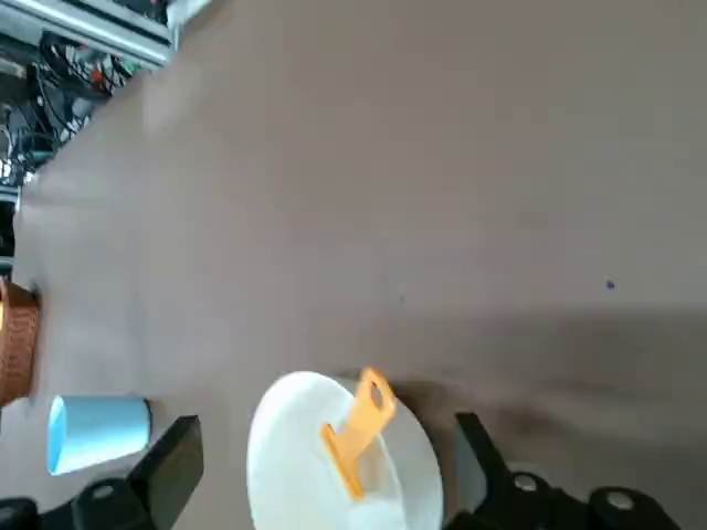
Measured from the camera, the closer of the cup at 96,431 and the plate at 297,442 is the plate.
The Euclidean distance from the brush at 360,428 to the cup at 96,431 measures 36 centimeters.
Of the spot at 605,431 and the brush at 360,428, the one farther from the camera is the brush at 360,428.
The image puts the spot at 62,483 at a depth of 72 centimeters.
The spot at 418,428 sits 21 centimeters from the camera.
Between the spot at 651,428 and the spot at 319,306, the one lying at greater depth is the spot at 319,306.
Of the spot at 393,329 and the spot at 598,328, the one sitting further away is the spot at 393,329.
